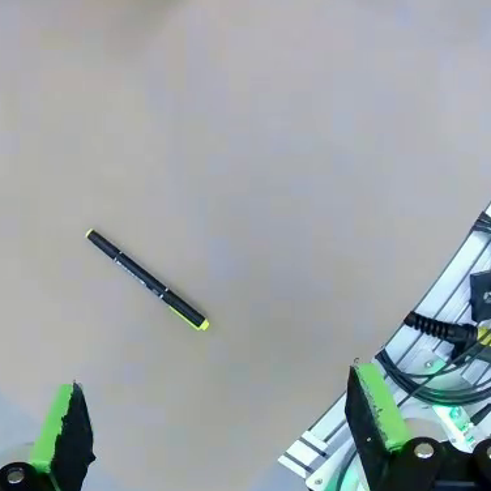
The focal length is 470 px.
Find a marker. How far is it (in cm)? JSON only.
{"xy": [179, 306], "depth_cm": 40.8}
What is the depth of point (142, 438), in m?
0.44
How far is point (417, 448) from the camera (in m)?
0.09
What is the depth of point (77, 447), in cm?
12.2
